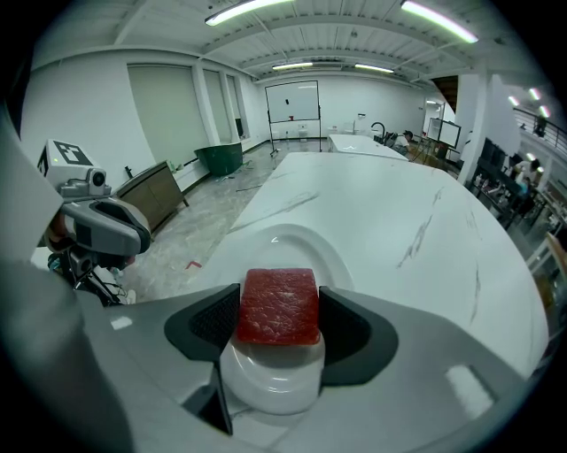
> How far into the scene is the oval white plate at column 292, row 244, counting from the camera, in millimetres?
160 millimetres
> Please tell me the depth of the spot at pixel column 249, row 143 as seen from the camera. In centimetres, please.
426.2 centimetres
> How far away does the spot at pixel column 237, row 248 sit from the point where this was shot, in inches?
6.9 inches
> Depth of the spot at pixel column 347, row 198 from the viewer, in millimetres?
236 millimetres
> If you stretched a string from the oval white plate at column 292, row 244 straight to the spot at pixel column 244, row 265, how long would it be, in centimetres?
6.4 centimetres
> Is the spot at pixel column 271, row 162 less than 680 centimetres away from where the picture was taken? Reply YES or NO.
YES
